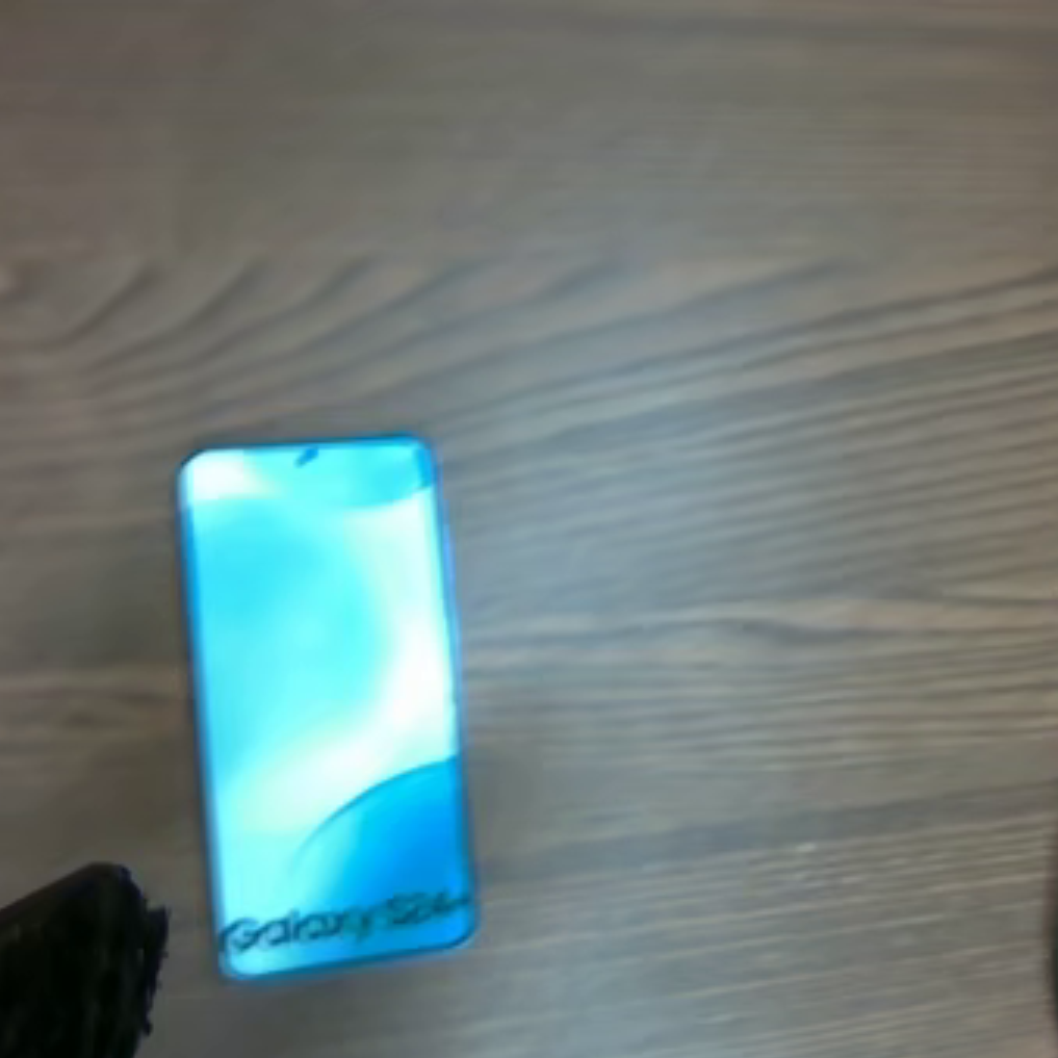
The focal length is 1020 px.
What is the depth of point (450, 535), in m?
0.324
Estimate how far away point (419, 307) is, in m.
0.328
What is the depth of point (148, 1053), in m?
0.293
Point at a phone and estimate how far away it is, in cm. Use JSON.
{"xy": [319, 613], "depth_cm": 30.4}
